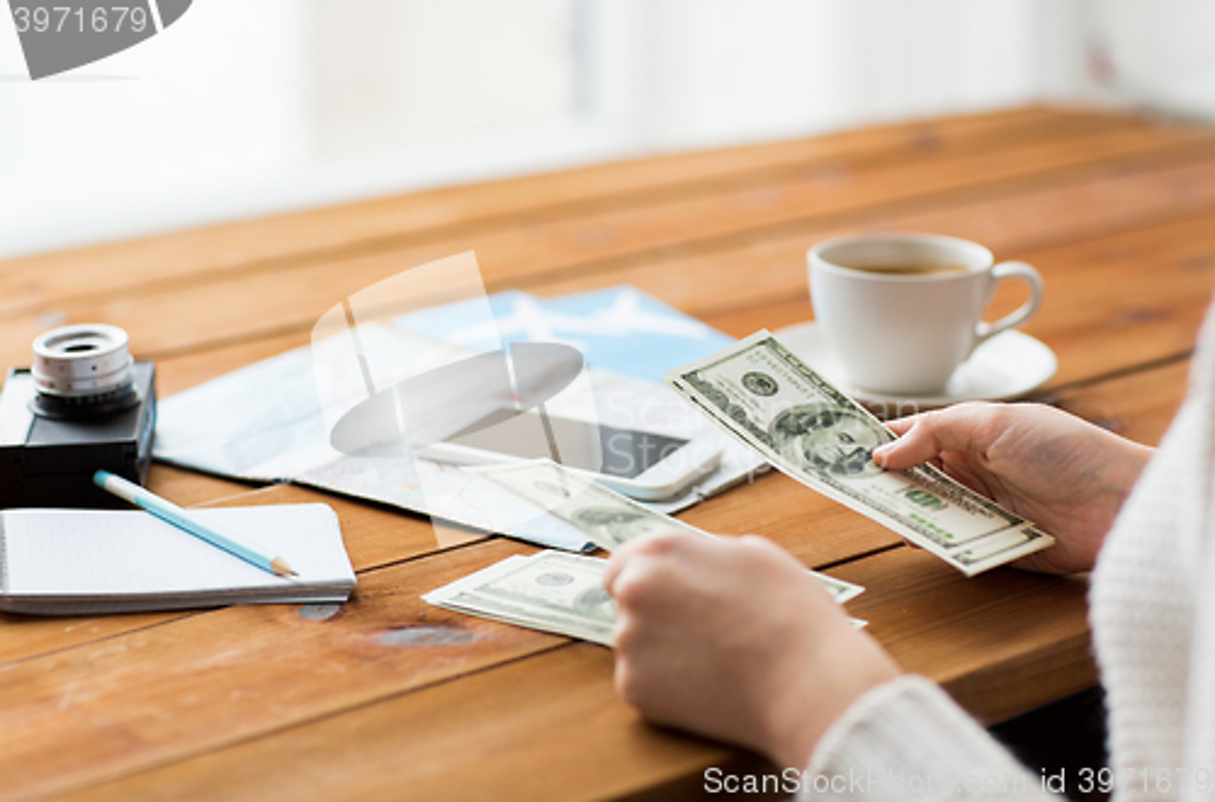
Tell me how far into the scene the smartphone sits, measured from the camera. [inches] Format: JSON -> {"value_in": 31.6}
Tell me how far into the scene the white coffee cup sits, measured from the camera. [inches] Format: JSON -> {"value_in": 34.0}
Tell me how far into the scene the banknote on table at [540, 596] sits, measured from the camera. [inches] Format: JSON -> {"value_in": 28.2}
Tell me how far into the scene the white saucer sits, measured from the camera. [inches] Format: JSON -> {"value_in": 35.1}
